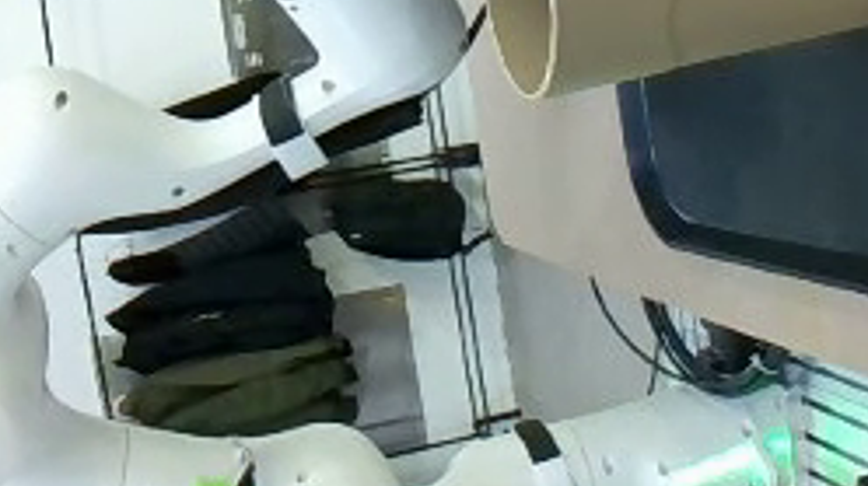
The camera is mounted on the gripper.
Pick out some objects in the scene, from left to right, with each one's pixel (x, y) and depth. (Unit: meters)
1. dark hanging glove: [243, 232], 3.951 m
2. dark hanging glove: [260, 326], 3.922 m
3. dark hanging glove: [285, 396], 3.891 m
4. dark hanging glove: [407, 218], 4.064 m

